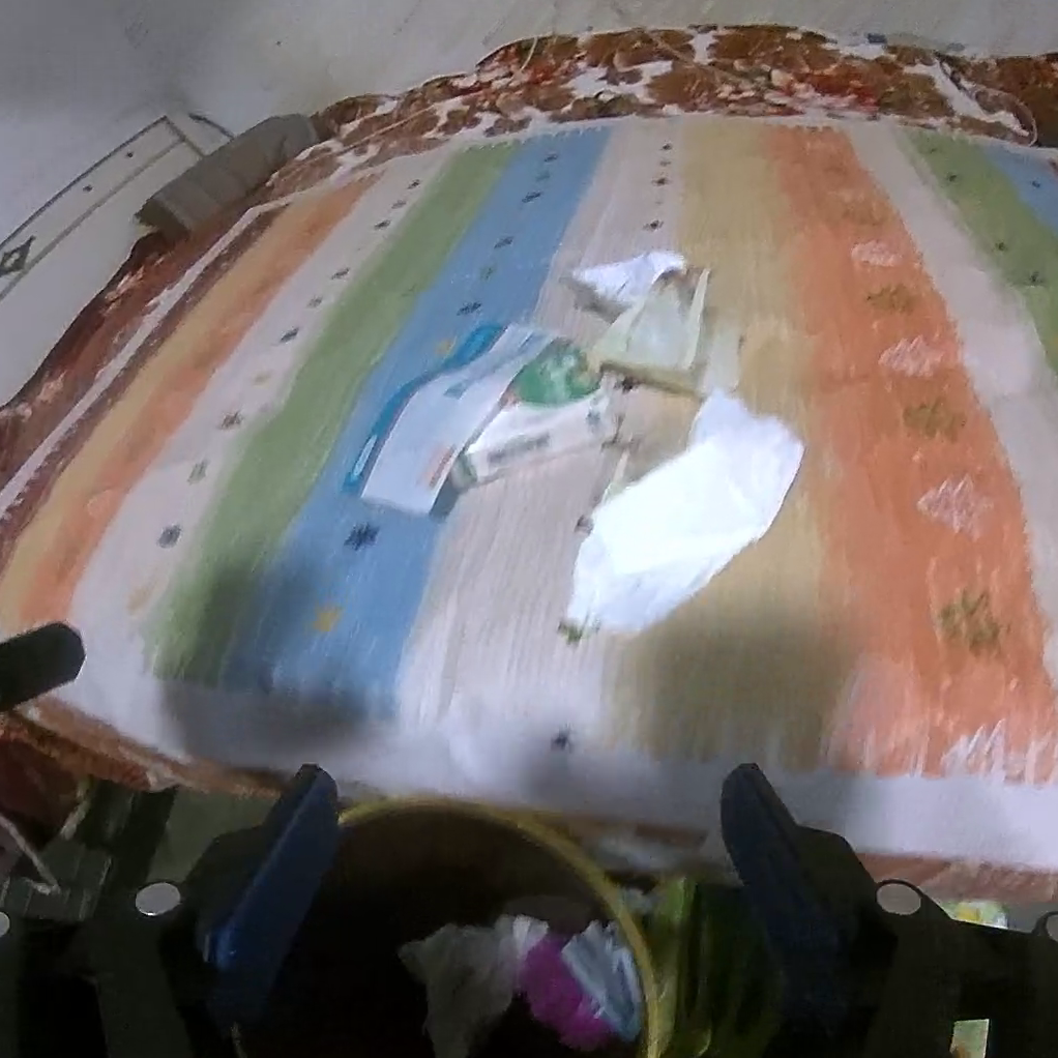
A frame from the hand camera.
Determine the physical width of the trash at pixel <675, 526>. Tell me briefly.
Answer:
5.6 centimeters or so.
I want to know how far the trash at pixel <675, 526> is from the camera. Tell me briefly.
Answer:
Looks like 28.3 centimeters.
